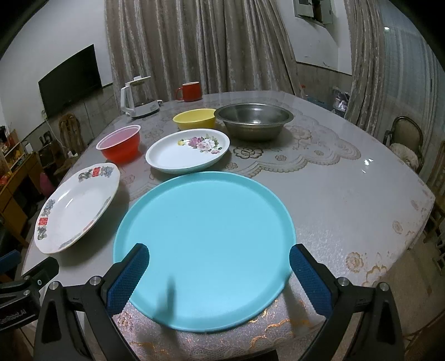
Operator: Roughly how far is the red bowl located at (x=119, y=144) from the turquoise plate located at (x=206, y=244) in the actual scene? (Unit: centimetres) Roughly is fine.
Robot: 27 cm
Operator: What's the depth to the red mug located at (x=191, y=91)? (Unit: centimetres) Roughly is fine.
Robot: 66 cm
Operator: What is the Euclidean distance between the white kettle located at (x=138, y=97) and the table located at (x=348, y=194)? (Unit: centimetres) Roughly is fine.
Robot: 75 cm
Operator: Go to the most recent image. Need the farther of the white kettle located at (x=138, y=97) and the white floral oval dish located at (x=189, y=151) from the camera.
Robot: The white kettle
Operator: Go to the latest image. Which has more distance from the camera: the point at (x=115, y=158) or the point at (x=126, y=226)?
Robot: The point at (x=115, y=158)
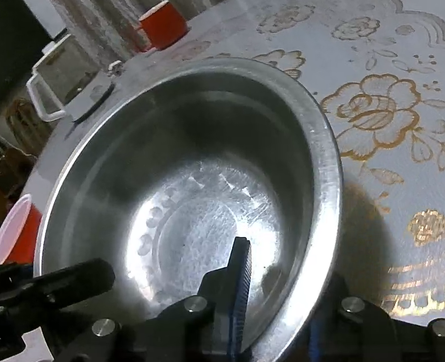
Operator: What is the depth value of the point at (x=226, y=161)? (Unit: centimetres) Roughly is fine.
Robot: 18 cm
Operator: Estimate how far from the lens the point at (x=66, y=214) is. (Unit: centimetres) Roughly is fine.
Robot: 18 cm
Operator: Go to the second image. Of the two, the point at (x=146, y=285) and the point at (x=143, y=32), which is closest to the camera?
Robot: The point at (x=146, y=285)
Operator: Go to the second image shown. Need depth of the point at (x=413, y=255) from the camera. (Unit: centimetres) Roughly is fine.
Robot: 12 cm
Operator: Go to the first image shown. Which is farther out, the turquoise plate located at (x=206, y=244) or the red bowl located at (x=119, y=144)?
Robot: The red bowl
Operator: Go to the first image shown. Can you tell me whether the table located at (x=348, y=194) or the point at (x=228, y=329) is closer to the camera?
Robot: The point at (x=228, y=329)
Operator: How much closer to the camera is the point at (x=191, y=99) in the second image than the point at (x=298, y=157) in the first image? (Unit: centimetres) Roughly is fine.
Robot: 12 cm
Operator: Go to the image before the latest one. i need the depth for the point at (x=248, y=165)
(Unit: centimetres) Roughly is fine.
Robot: 28 cm
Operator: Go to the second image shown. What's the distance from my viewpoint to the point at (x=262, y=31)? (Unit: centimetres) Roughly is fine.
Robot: 38 cm
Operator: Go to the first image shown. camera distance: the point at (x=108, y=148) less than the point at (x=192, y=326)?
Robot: No
